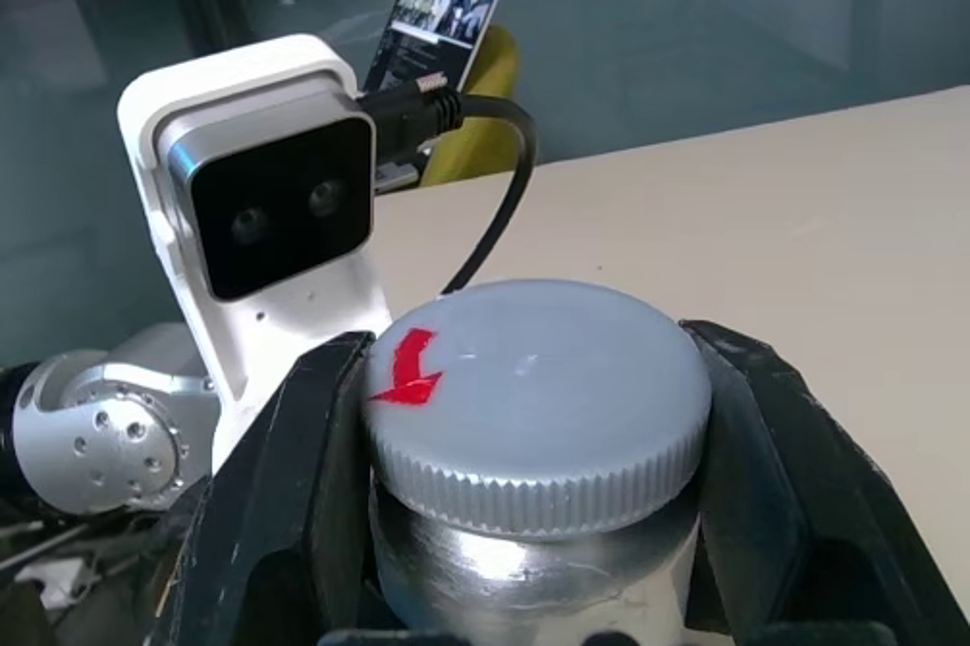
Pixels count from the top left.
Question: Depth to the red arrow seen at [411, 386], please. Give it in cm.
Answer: 10.9 cm

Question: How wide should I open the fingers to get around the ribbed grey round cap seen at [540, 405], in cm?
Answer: 4.8 cm

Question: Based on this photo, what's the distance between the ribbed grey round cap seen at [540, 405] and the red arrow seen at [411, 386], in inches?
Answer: 0.7 in

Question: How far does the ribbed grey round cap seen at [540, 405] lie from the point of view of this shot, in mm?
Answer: 105 mm

